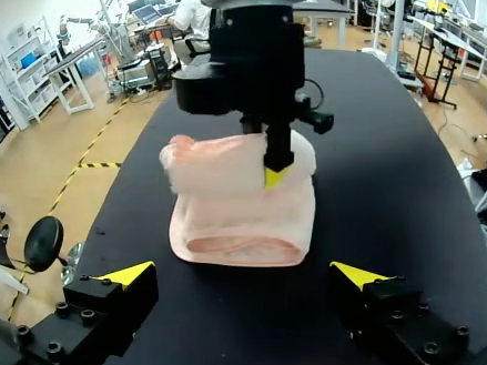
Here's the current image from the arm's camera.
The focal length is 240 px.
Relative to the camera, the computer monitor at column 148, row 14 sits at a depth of 1728 millimeters.
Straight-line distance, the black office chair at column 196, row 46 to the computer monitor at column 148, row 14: 650 millimeters.
